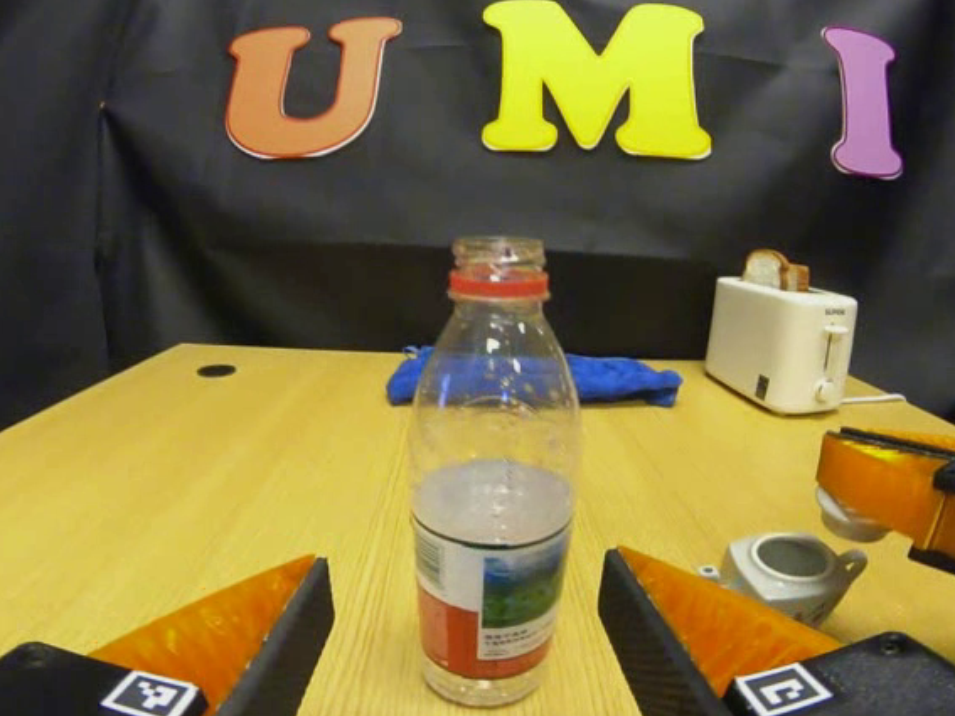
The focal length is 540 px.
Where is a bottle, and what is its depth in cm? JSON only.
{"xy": [494, 486], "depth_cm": 15.8}
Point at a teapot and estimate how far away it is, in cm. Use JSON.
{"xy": [787, 570], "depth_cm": 19.9}
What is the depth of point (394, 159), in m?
0.722
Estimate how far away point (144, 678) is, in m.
0.065
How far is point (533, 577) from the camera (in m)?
0.167
